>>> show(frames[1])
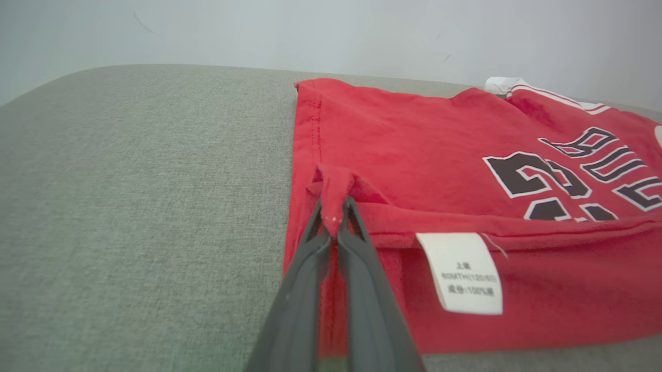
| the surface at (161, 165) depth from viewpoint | 6.2 inches |
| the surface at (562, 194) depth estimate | 6.6 inches |
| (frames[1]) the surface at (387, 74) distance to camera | 19.4 inches |
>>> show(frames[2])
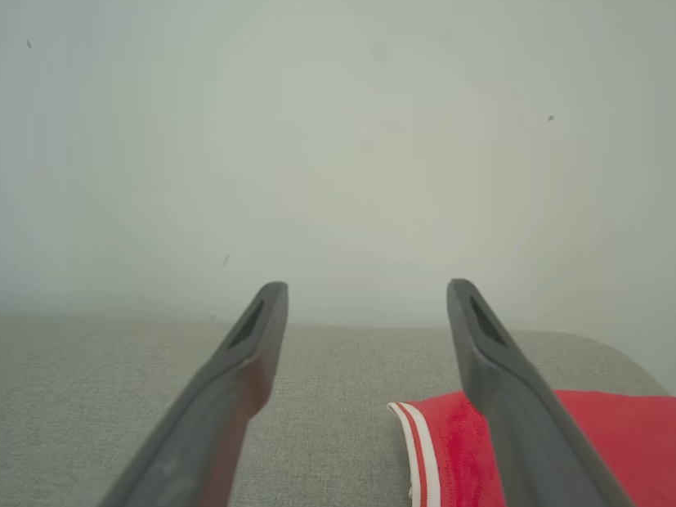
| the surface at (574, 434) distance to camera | 2.4 inches |
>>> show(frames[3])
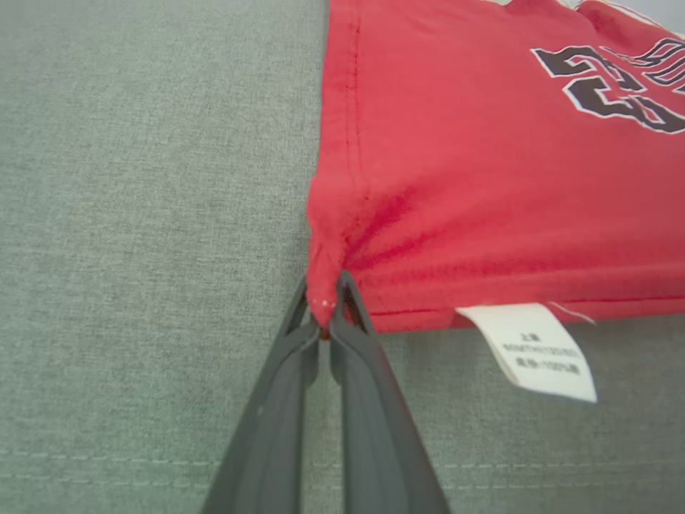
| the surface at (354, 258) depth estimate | 5.0 inches |
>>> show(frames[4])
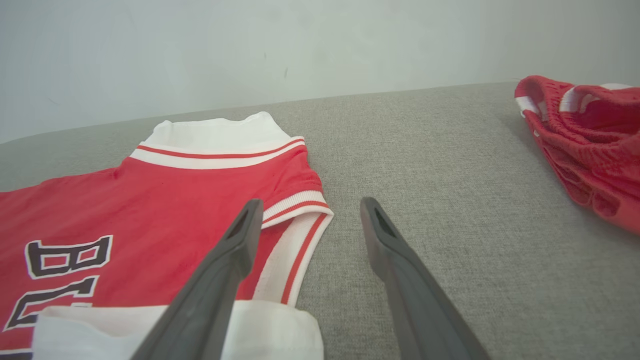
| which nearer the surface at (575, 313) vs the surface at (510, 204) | The surface at (575, 313) |
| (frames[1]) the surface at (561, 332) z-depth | 4.3 inches |
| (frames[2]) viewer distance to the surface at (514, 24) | 15.6 inches |
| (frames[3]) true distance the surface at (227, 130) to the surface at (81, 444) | 5.1 inches |
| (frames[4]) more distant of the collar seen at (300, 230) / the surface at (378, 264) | The collar seen at (300, 230) |
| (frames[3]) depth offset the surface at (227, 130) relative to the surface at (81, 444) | 2.5 inches |
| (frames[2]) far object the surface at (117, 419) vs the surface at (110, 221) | The surface at (110, 221) |
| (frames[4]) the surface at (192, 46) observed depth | 17.2 inches |
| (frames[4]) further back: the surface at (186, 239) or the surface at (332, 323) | The surface at (186, 239) |
